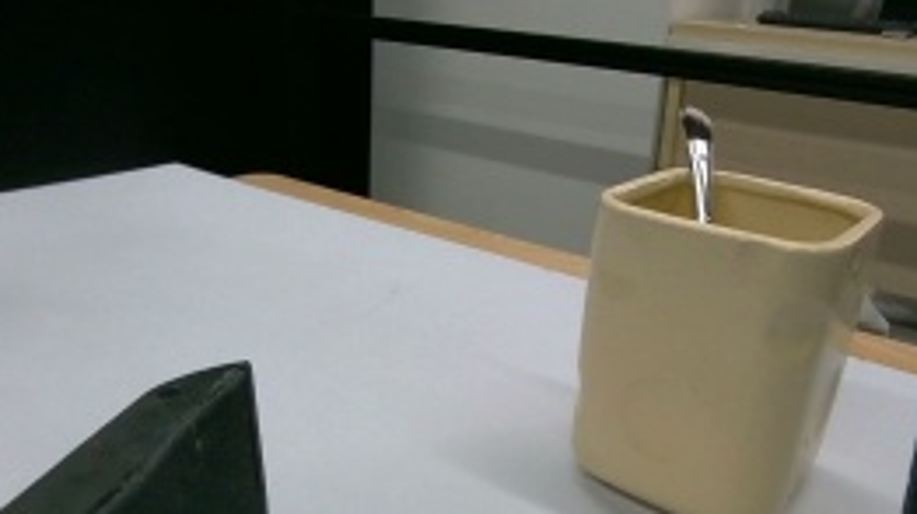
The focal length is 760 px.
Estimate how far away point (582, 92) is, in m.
1.559
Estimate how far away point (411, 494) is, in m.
0.278
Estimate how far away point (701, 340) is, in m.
0.234
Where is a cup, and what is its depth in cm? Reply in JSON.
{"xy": [726, 298], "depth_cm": 22.6}
